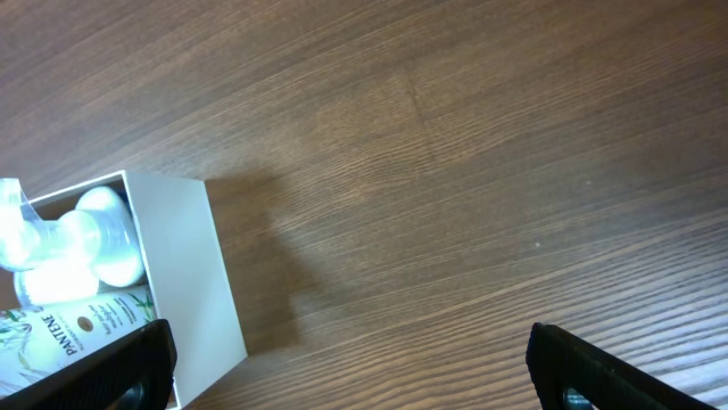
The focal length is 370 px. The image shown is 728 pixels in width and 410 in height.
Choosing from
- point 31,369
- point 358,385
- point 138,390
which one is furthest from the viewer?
point 358,385

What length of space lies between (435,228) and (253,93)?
0.738ft

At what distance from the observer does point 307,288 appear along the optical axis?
358 millimetres

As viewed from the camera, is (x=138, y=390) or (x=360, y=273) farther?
(x=360, y=273)

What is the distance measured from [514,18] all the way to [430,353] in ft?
1.03

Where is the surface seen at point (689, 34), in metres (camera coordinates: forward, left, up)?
(0.306, -0.275, 0.141)

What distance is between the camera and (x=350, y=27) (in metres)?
0.36

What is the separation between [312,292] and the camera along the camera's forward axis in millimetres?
357

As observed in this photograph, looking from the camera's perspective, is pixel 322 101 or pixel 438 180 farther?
pixel 322 101

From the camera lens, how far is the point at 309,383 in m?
0.35

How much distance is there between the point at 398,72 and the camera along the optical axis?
348mm

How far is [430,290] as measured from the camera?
33.7cm

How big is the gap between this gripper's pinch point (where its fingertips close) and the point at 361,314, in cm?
26.2

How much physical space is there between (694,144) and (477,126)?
17.5 cm

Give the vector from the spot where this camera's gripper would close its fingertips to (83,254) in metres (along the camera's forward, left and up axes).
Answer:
(0.161, 0.194, -0.001)

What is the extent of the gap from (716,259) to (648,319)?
71 millimetres

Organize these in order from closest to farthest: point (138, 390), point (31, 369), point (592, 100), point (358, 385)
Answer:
1. point (138, 390)
2. point (31, 369)
3. point (592, 100)
4. point (358, 385)

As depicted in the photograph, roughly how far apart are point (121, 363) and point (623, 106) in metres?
0.38

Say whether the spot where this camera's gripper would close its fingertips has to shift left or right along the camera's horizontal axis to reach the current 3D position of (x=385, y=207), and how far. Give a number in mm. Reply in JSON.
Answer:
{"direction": "right", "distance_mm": 23}

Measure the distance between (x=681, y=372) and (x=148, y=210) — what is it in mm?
451

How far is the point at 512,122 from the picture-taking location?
328 mm

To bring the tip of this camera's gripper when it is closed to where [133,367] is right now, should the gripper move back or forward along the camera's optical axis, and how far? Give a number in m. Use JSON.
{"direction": "back", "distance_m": 0.019}

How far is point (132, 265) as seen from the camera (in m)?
0.28

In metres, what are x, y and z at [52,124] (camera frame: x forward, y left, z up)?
(0.419, 0.353, 0.090)

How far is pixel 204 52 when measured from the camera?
1.264 feet

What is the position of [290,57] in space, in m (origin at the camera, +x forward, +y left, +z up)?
(0.368, 0.070, 0.146)

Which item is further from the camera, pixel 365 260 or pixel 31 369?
pixel 365 260
